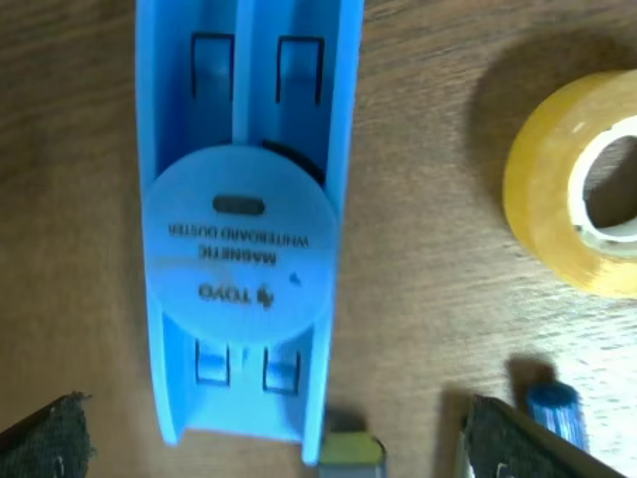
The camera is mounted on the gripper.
Where does the yellow tape roll seen at (616, 184) sit laterally compared with the fingertips (inches)? A rough figure will do. Format: JSON Count right as positive.
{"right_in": 4}
Along the approach axis only, how far from the fingertips to the yellow tape roll seen at (616, 184) (inches)? A rough figure will do. Format: JSON
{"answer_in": 2}
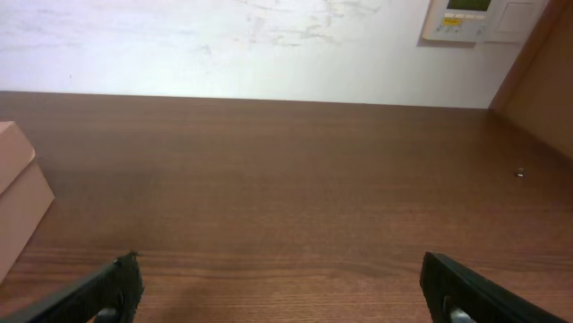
Where does the box seen at (18, 197) sit laterally compared with the fingertips (inches)? A rough figure will do. Format: JSON Use signs: + is right.
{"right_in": -10}
Along the approach axis only, how far from the fingertips to the box seen at (18, 197) (inches)? A rough figure will do. Format: JSON
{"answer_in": 6}
